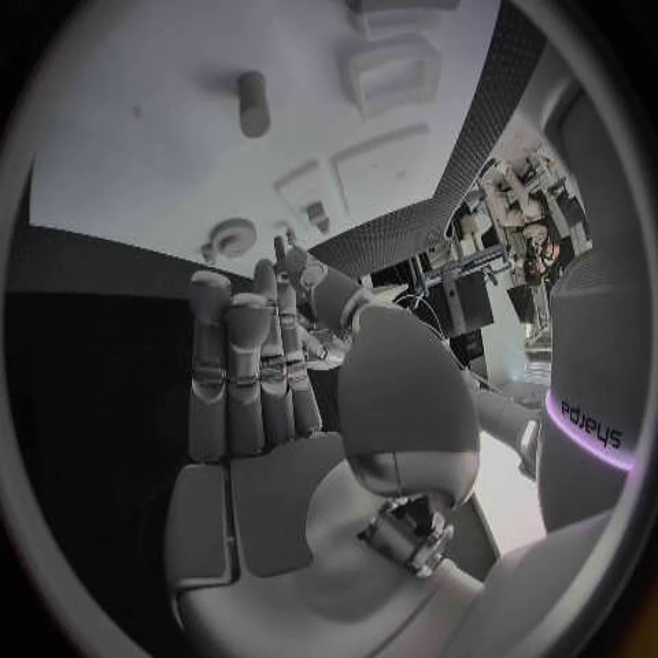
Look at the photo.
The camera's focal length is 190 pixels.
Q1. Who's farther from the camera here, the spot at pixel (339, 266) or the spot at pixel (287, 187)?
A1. spot at pixel (339, 266)

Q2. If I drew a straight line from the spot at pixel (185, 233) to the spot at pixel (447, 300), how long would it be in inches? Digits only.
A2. 52.4

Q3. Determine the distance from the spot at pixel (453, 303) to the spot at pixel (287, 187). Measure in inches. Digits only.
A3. 48.2

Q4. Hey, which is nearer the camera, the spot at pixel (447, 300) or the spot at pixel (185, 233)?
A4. spot at pixel (185, 233)

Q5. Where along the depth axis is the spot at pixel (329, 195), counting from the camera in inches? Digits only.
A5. 8.3

